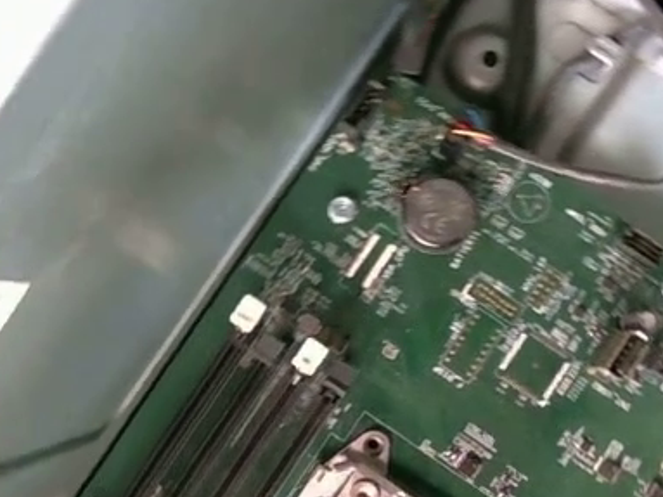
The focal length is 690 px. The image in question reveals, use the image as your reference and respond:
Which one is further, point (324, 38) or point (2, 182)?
point (324, 38)

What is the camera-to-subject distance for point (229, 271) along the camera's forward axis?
0.21 meters

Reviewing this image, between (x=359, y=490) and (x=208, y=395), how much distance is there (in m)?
0.05

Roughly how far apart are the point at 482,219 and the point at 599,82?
0.07 metres

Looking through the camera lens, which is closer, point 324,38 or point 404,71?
point 324,38

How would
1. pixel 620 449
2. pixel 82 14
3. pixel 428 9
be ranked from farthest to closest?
pixel 620 449 → pixel 428 9 → pixel 82 14

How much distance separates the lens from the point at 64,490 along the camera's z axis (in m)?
0.19

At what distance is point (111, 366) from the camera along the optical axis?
163mm

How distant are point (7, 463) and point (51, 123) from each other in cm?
8.5

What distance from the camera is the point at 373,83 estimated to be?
0.20 meters

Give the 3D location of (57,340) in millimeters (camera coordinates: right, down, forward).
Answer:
(-50, 17, 125)

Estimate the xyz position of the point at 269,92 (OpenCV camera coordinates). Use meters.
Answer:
(-0.013, -0.033, 0.151)

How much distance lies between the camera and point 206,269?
7.46 inches

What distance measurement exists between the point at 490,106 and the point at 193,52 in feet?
0.45

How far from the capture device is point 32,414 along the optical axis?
13.5cm

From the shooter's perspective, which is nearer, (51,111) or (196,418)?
(51,111)

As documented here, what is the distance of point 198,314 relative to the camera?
0.20m

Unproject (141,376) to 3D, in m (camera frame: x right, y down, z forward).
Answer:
(-0.054, 0.036, 0.192)

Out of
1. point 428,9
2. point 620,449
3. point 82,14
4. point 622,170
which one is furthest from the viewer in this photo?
point 622,170

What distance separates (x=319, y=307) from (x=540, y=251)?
67mm

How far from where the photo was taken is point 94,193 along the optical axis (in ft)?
0.35

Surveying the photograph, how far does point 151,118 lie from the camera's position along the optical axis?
0.11 m
